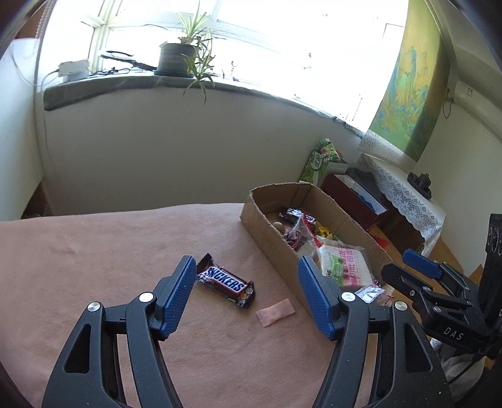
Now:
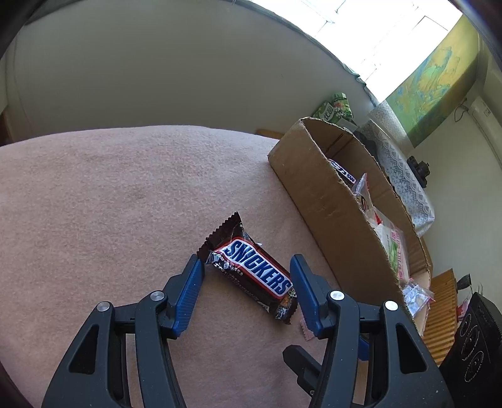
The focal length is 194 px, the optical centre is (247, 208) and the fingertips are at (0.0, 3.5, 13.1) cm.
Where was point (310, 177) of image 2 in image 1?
[258, 226]
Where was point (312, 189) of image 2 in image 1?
[261, 233]
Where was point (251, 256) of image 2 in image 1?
[217, 273]
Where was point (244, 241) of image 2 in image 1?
[213, 266]
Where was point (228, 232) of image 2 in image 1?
[206, 264]
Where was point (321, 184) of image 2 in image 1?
[263, 230]
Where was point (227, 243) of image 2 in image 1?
[206, 269]
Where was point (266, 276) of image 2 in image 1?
[227, 282]
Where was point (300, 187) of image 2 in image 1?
[257, 233]
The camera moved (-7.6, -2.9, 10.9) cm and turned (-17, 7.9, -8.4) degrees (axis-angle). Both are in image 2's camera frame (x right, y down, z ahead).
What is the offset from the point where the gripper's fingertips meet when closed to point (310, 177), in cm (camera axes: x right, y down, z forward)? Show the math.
Same point in image 1: (258, 226)
Lens distortion: small
With the camera's turn undone = (258, 226) rotated by (17, -7.9, 8.4) degrees = (233, 167)
Shift in x = 233 - 310 = -77 px
Pixels from centre = 233 - 247 = -14 px
Depth = (focal length · move right - pixels from centre · move ahead) / shift = (194 · (-7.6) - (-14) · 10.9) / (-77) = (-1474.4 - (-152.6)) / (-77) = -1321.8 / (-77) = 17.2 cm
Right of the camera ≈ 5.8 cm
Down from the camera ≈ -2.9 cm
From the fingertips = (right, down, depth) - fingertips = (5.8, -2.9, 17.2) - (0.0, 3.5, 13.1) = (5.8, -6.4, 4.1) cm
Would the fingertips close on that exact spot? no
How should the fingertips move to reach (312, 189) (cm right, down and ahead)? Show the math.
Same point in image 1: (261, 233)
Lens distortion: small
With the camera's turn undone = (261, 233) rotated by (17, -7.9, 8.4) degrees = (235, 175)
Shift in x = 235 - 312 = -77 px
Pixels from centre = 235 - 247 = -12 px
Depth = (focal length · move right - pixels from centre · move ahead) / shift = (194 · (-7.6) - (-12) · 10.9) / (-77) = (-1474.4 - (-130.8)) / (-77) = -1343.6 / (-77) = 17.4 cm
Right of the camera ≈ 6.1 cm
Down from the camera ≈ -1.8 cm
From the fingertips = (right, down, depth) - fingertips = (6.1, -1.8, 17.4) - (0.0, 3.5, 13.1) = (6.1, -5.3, 4.3) cm
Would the fingertips close on that exact spot? no
